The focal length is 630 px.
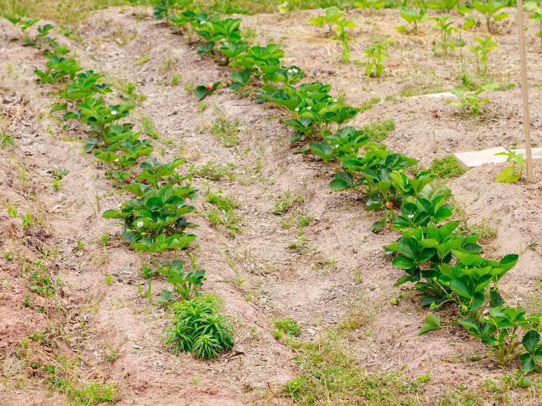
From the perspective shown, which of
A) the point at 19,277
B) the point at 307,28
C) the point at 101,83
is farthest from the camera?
the point at 307,28

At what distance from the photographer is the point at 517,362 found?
11.1 ft

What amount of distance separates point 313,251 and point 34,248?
2068mm

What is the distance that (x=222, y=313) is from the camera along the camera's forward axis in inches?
150

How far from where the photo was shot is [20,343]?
3.51m

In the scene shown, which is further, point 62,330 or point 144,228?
point 144,228

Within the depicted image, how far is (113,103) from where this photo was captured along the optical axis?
705cm

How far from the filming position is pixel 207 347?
139 inches

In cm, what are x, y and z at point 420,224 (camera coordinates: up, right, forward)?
(-14, 98, 419)

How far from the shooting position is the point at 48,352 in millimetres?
3578

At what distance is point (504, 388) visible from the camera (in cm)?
320

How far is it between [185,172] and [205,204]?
672 millimetres

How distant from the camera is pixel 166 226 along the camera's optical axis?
468 cm

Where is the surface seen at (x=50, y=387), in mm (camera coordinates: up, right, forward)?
(-967, -1154, 3281)

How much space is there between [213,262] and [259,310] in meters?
0.53

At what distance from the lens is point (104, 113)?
6046 millimetres

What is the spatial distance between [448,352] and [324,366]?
27.1 inches

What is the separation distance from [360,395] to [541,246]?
180cm

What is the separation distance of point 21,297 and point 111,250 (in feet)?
2.60

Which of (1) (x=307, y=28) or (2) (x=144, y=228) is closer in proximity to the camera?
(2) (x=144, y=228)

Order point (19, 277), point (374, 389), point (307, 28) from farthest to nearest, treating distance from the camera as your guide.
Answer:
point (307, 28) → point (19, 277) → point (374, 389)

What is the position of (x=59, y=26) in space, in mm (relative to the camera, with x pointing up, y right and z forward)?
(2687, -3221, 9497)
